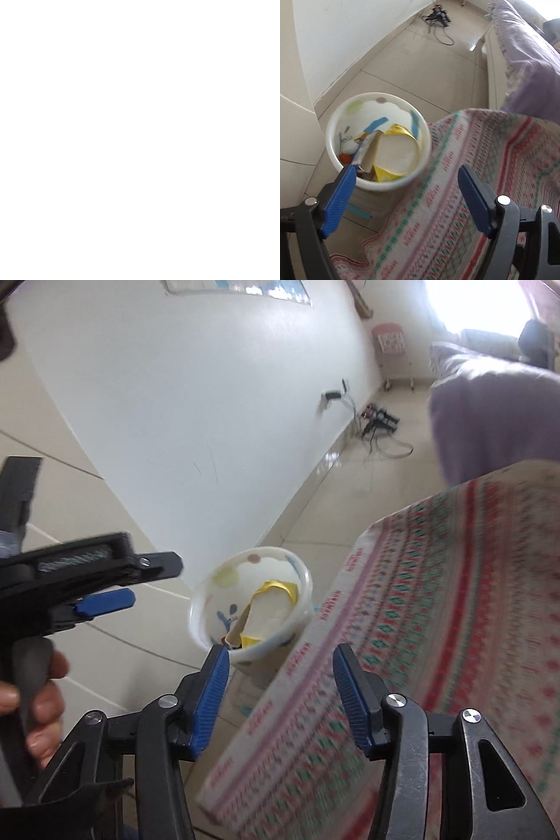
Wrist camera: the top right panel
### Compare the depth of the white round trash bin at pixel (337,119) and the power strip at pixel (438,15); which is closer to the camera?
The white round trash bin.

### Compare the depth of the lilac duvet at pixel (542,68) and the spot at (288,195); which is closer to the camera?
The lilac duvet at pixel (542,68).

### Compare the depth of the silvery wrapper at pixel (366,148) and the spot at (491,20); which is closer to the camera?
The silvery wrapper at pixel (366,148).

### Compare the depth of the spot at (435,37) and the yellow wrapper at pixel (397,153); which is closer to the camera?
The yellow wrapper at pixel (397,153).

